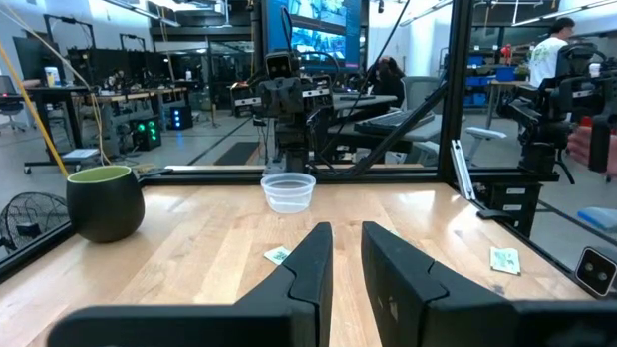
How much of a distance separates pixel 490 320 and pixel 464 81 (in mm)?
769

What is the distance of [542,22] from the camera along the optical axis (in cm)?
478.3

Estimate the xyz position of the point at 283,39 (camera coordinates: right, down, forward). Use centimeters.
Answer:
(-9.3, -50.1, 120.9)

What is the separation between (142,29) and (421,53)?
4410 millimetres

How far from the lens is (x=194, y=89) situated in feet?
17.857

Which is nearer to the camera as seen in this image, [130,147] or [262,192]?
[262,192]

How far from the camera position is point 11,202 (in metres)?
1.464

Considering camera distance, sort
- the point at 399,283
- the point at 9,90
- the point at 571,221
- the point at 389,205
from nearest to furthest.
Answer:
1. the point at 399,283
2. the point at 389,205
3. the point at 571,221
4. the point at 9,90

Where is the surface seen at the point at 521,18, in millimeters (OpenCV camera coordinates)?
(3319, -2413, 4922)

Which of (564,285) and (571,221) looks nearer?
(564,285)

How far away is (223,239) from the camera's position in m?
0.516

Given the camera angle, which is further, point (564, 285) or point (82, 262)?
point (82, 262)

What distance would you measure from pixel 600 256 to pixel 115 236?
65.4 cm

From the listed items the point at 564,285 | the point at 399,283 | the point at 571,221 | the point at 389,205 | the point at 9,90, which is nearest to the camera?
the point at 399,283

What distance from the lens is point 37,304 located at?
0.373m

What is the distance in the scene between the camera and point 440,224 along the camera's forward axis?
1.815 ft

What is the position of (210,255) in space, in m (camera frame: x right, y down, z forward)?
(-0.142, 0.120, 0.470)

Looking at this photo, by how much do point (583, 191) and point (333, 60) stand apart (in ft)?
9.345

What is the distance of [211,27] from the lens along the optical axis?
520.5cm

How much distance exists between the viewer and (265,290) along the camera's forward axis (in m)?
0.063

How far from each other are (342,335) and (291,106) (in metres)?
0.376

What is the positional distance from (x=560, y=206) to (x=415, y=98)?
170.1cm

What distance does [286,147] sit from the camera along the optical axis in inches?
29.91
